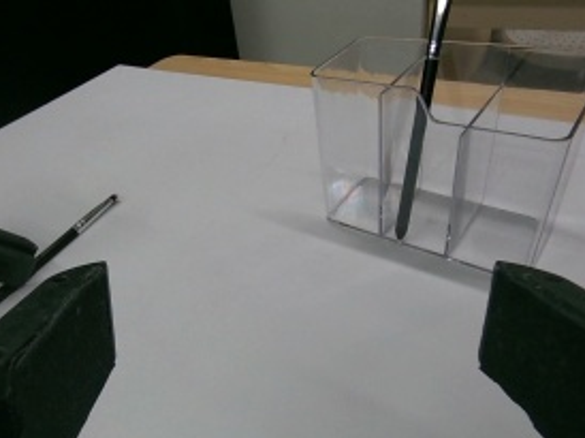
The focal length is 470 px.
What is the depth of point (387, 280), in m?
0.27
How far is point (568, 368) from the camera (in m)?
0.08
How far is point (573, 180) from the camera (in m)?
0.30
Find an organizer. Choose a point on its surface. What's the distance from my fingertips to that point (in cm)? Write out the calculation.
Where the fingertips would meet: at (291, 283), depth ≈ 11.2 cm
Organizer: at (515, 92), depth ≈ 24.5 cm
Forward = object depth − fingertip depth = 24.5 − 11.2 = 13.3 cm
Right of the fingertips ≈ 13.0 cm
Down from the fingertips ≈ -9.3 cm
Straight-line distance = √(forward² + right² + down²) = √(13.3² + 13.0² + (-9.3)²) = 20.8 cm
